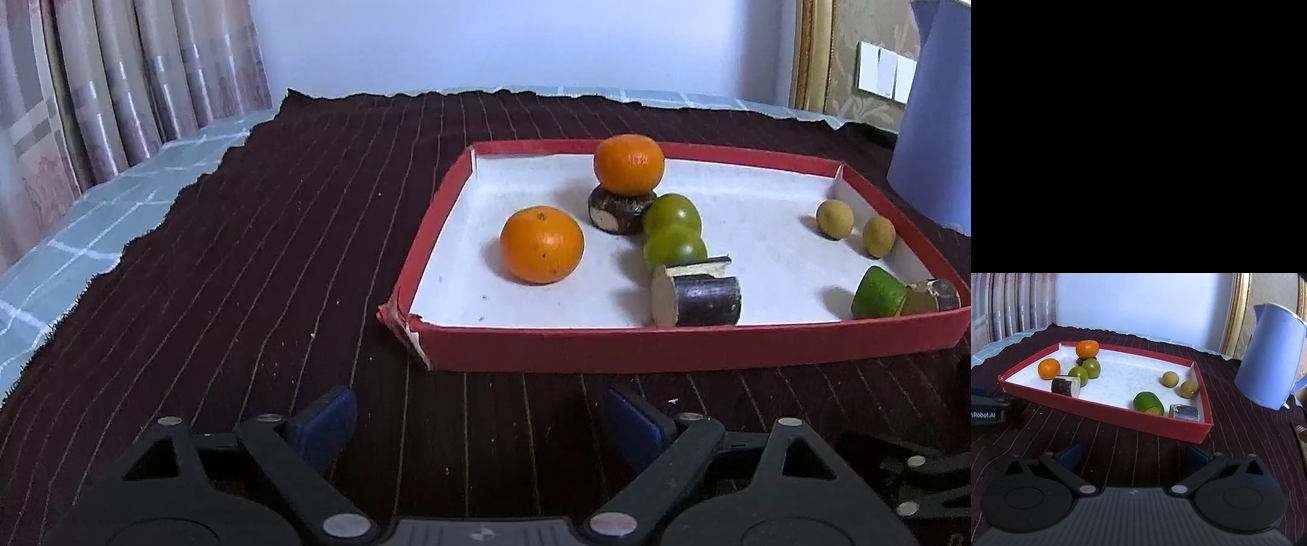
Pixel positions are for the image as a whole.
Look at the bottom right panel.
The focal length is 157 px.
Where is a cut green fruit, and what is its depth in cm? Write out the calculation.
Location: (1148, 403)
Opposite edges: (1133, 399), (1163, 406)
Span in pixels = sqrt((1163 - 1133)^2 + (406 - 399)^2) = 31 px
Physical span ≈ 3.5 cm
Depth = focal length * physical span / span in pixels = 157 * 3.5 / 31 = 17.7 cm
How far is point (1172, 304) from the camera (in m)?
0.677
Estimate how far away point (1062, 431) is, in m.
0.164
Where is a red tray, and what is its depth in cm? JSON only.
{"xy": [1118, 420], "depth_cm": 17.1}
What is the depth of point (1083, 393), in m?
0.225
